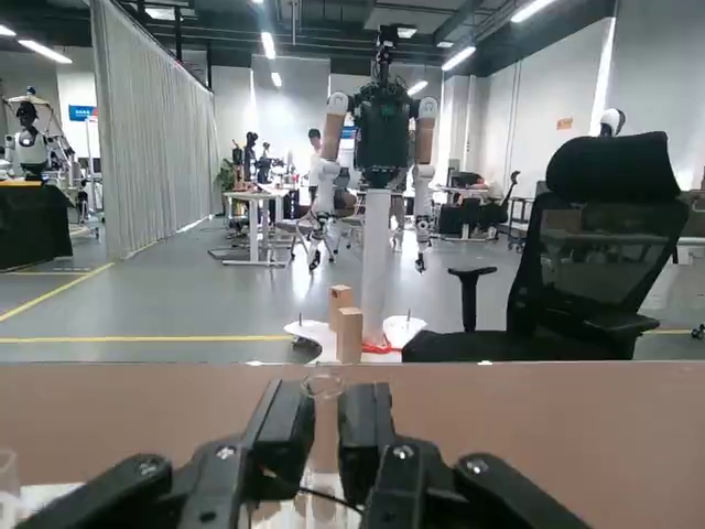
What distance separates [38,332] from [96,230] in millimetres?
3645

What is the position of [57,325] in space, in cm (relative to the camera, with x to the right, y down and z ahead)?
(-185.9, 35.3, 263.4)

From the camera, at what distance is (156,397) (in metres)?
0.454

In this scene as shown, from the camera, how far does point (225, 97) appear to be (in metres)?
6.662

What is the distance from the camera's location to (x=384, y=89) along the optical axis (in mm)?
1886

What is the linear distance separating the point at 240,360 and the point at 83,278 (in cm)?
229.4

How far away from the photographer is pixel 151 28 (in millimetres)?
6337

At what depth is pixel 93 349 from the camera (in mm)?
2324

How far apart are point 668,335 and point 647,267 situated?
6.935 ft

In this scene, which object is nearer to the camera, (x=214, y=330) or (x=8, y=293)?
(x=214, y=330)

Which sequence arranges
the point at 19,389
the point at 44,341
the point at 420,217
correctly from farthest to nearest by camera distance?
the point at 44,341 → the point at 420,217 → the point at 19,389

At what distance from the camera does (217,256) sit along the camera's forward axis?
471.6cm

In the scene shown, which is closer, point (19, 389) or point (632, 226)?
point (19, 389)

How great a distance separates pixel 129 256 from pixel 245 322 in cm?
251.1

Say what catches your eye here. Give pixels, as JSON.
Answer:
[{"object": "upright test tube", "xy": [322, 388]}]

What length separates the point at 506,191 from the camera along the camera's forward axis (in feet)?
22.462

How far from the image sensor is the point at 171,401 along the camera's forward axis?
0.446m

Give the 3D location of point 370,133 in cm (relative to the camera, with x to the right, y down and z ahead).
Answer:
(6.5, -60.1, 189.3)
